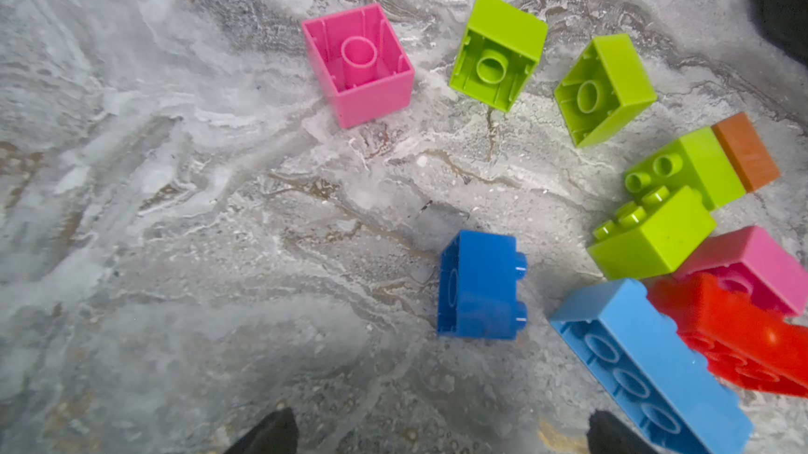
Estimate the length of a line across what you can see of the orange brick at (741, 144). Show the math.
Real size ~ 3.1 cm
Endpoints: (727, 118), (764, 184)
Size in the image = sqrt((764 - 727)**2 + (184 - 118)**2) = 76 px
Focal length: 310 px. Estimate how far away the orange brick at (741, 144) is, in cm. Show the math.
Depth = focal length * real size / size in the image = 310 * 3.1 / 76 = 12.6 cm
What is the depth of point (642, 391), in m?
0.115
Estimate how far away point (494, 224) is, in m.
0.139
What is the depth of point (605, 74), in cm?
13.6
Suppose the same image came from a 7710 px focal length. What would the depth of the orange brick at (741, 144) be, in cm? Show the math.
Depth = focal length * real size / size in the image = 7710 * 3.1 / 76 = 314.5 cm
